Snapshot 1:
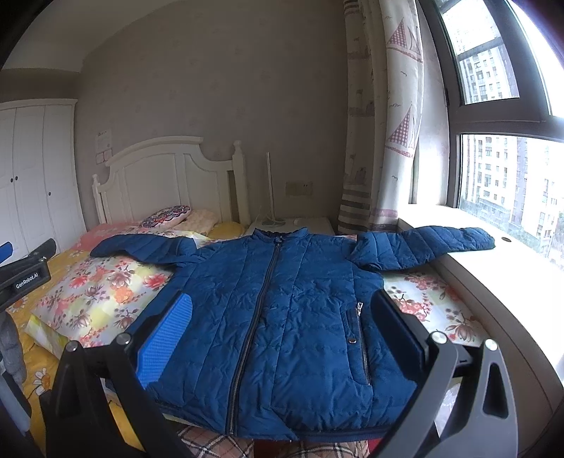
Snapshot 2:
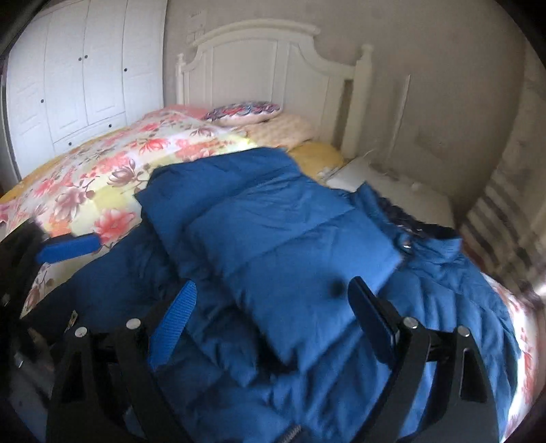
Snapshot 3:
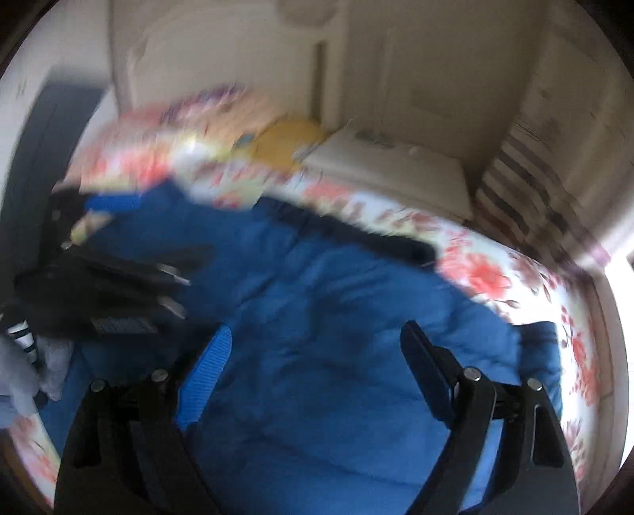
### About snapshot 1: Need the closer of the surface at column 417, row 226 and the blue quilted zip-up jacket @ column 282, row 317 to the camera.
the blue quilted zip-up jacket @ column 282, row 317

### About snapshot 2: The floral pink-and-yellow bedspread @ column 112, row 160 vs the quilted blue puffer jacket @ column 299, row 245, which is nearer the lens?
the quilted blue puffer jacket

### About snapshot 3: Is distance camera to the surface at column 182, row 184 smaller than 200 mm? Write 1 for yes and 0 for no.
0

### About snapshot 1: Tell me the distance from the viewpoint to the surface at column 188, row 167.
1404 mm

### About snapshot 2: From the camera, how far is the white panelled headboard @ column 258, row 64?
955 mm

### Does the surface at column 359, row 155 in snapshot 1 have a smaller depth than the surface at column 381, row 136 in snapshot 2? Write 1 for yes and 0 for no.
0

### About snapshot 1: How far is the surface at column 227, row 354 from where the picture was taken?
297 mm

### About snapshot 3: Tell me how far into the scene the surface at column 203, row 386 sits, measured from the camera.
77 mm

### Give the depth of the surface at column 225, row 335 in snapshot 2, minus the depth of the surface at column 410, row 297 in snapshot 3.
-27 mm

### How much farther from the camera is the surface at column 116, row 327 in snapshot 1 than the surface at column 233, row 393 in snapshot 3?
233 mm

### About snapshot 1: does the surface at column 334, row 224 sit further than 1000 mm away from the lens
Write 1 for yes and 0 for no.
1

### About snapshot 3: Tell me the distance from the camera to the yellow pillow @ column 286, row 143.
769 mm

